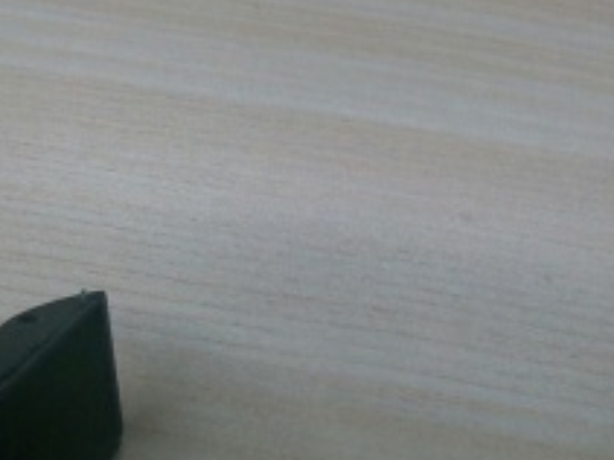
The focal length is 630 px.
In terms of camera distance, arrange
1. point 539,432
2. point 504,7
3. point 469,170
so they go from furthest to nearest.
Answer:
point 504,7
point 469,170
point 539,432

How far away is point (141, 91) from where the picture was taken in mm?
133

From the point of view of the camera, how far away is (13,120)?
0.429 feet

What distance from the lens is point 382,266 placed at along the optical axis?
0.109 metres

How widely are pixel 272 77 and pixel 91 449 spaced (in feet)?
0.271

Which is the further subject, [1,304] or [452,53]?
[452,53]

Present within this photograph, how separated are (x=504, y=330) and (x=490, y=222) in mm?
21

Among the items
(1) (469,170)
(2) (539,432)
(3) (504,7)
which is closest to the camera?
(2) (539,432)

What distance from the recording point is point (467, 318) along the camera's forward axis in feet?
0.339

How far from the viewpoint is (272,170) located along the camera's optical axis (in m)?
0.121

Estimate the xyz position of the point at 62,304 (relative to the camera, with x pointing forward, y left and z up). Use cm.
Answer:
(7.8, 2.9, -0.9)

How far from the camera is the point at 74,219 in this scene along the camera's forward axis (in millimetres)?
118

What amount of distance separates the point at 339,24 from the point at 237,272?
0.062 metres

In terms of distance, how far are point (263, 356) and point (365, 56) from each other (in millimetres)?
67

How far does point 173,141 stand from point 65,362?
63mm

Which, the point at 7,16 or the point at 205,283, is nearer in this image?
the point at 205,283

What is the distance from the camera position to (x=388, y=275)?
10.8 cm

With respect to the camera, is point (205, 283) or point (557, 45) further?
point (557, 45)

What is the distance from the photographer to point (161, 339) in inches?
4.14

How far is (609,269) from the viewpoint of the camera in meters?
0.106

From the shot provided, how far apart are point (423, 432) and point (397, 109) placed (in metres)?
0.064

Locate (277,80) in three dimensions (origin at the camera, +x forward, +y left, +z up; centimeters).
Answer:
(13.2, 0.6, 3.0)

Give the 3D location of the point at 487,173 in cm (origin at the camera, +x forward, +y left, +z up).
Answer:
(11.7, -3.4, 1.1)
